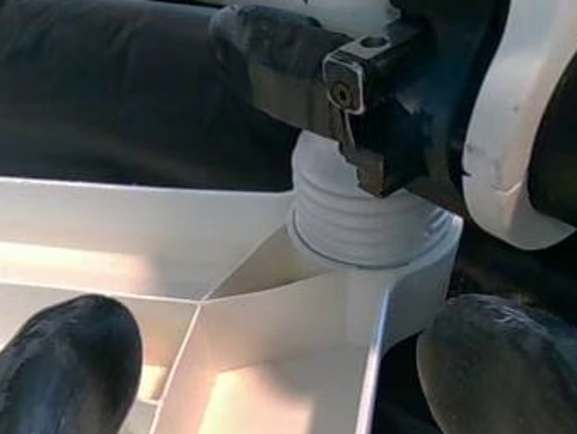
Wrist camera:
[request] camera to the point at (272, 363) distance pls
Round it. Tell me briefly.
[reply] The camera is separated from the point at (272, 363) by 21 centimeters.
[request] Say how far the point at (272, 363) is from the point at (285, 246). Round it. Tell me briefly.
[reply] The point at (272, 363) and the point at (285, 246) are 4 centimeters apart.
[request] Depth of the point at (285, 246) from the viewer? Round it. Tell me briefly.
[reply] The point at (285, 246) lies at roughly 22 centimeters from the camera.
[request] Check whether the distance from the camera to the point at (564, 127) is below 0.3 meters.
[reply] Yes
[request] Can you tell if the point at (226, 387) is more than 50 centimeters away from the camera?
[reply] No
